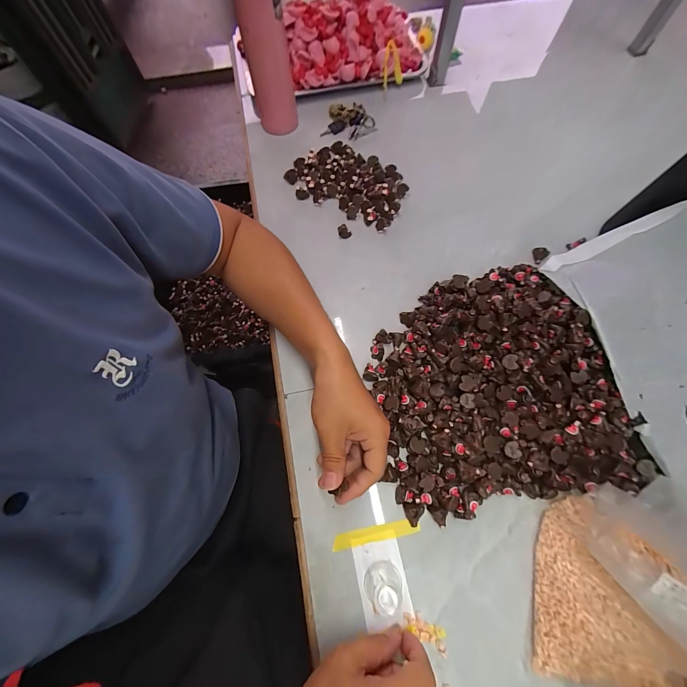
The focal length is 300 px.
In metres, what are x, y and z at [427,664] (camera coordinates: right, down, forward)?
(0.072, 0.278, 0.260)

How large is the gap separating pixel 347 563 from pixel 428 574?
0.280 feet

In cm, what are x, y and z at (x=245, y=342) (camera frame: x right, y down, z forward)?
(-21.6, -0.3, 66.0)

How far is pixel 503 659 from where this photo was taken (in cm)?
29.6

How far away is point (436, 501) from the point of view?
33.0 centimetres

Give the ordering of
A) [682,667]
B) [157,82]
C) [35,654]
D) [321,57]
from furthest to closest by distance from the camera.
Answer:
[157,82] → [321,57] → [682,667] → [35,654]

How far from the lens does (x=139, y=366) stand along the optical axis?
0.237 meters

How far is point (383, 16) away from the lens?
1.891 feet

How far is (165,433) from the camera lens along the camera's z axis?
26.7 cm

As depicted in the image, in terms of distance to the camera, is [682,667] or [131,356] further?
[682,667]

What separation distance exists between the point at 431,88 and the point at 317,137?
26.5 cm

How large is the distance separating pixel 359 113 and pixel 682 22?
62.7cm

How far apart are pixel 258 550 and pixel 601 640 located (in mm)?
394

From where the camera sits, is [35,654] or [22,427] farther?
[35,654]

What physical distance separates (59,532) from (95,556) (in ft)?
0.184

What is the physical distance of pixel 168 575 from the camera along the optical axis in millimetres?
346

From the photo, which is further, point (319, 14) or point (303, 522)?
point (319, 14)

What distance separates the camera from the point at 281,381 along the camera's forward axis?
1.307 feet

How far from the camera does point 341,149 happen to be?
51.2 centimetres

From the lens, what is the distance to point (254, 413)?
0.535 m

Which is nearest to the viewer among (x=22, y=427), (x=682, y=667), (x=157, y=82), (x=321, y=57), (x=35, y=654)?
(x=22, y=427)

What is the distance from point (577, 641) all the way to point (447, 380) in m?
0.263

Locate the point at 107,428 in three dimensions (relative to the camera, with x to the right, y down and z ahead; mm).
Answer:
(-169, 61, 216)
